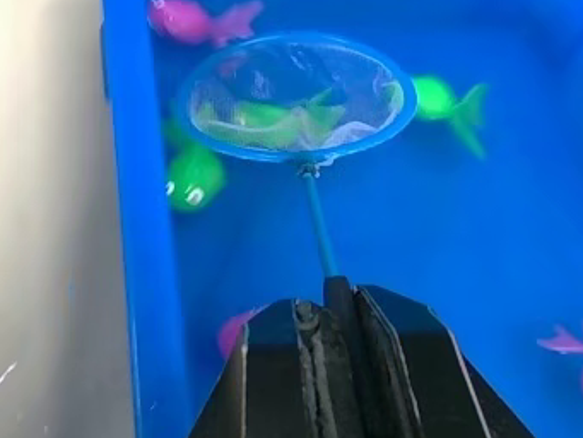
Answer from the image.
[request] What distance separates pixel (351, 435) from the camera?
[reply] 0.065m.
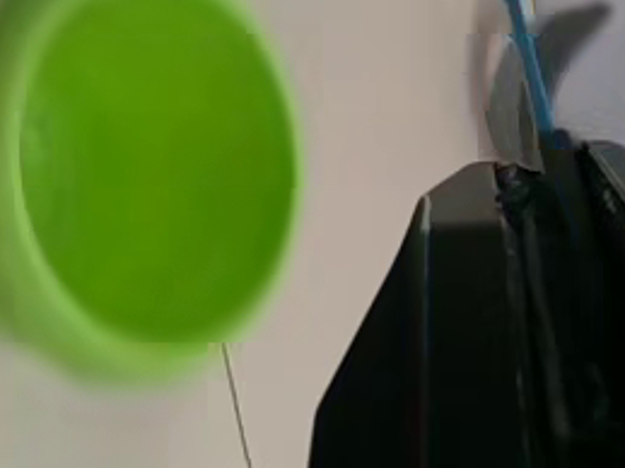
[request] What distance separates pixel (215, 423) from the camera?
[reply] 0.351m.
